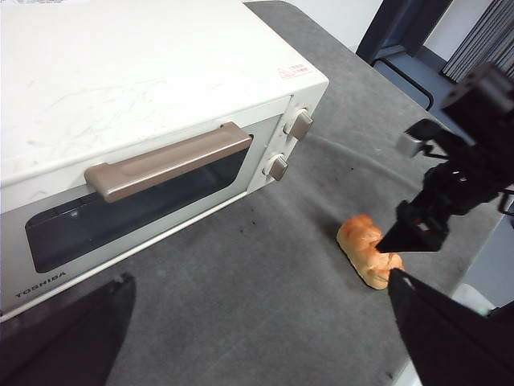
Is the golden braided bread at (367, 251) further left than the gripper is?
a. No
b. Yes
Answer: a
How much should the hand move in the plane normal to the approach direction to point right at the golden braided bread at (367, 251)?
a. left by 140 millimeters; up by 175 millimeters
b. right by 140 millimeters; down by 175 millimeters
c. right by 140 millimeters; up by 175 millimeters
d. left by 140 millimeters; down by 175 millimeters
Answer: b
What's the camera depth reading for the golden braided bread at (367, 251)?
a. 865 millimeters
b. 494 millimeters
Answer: b
